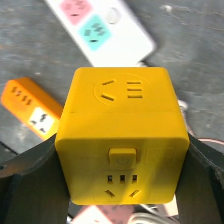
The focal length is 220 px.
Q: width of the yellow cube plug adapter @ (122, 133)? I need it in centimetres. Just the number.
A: 6
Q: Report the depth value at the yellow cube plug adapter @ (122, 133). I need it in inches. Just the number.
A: 4
